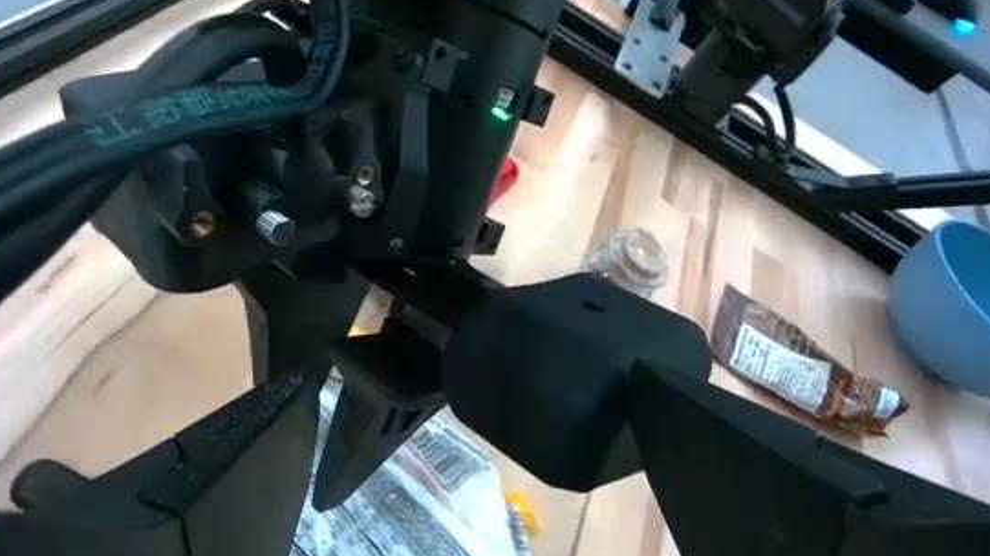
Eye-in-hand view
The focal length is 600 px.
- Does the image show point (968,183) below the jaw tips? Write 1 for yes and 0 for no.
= 0
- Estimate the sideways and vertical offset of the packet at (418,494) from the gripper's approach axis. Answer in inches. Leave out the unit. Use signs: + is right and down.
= (-0.5, 3.7)
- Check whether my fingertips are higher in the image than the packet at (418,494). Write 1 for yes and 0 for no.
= 1
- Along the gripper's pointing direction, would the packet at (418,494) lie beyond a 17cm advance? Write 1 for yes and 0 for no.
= 0
